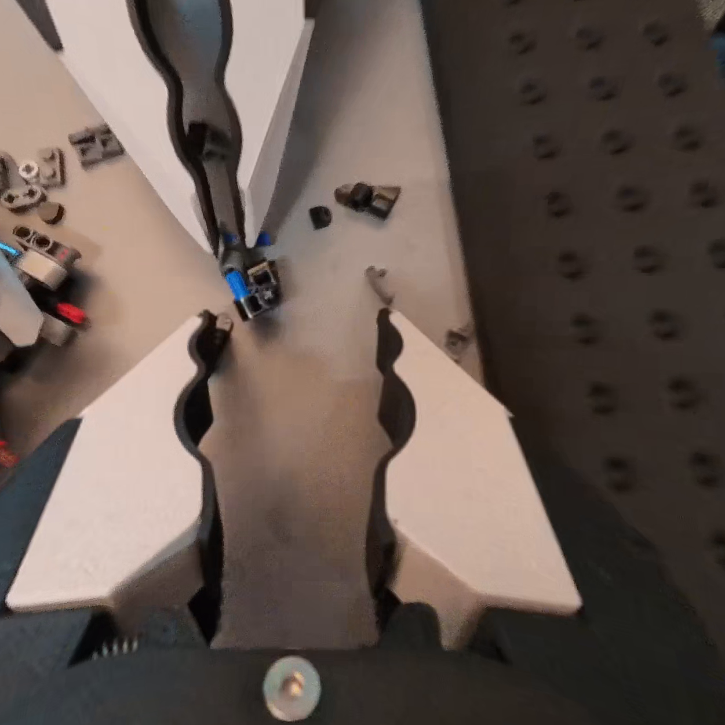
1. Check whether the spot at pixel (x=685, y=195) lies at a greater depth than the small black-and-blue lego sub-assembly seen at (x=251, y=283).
yes
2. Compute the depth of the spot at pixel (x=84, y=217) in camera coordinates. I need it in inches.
~6.5 in
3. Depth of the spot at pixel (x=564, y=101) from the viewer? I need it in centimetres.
~17.5 cm
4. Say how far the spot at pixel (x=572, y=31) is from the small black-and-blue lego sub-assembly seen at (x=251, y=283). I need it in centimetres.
~14.9 cm
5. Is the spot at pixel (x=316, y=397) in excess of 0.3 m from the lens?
no
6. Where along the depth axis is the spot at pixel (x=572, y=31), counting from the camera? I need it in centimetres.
~18.2 cm
